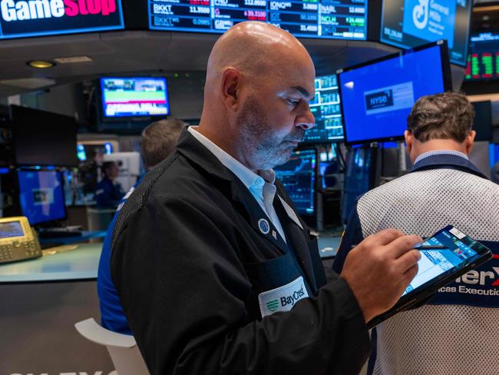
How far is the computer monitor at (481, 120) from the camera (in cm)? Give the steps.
Edges: (481, 101), (483, 141)
Actual size ≈ 37.0 cm
Size in the image = √((483 − 481)² + (141 − 101)²) = 40 px
Focal length ≈ 440 px
Distance = focal length × actual size ÷ size in the image = 440 × 37.0 ÷ 40 = 407.0 cm
